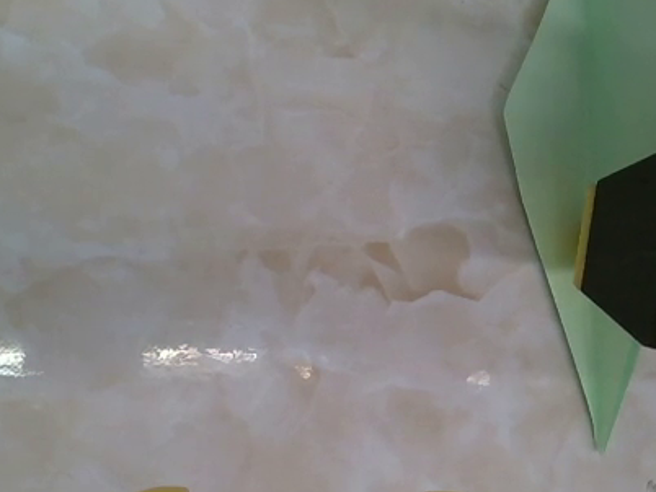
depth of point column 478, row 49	24 cm
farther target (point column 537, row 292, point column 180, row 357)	point column 537, row 292
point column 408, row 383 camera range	21 cm
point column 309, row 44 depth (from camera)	22 cm
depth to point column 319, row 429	20 cm
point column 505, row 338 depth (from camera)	23 cm
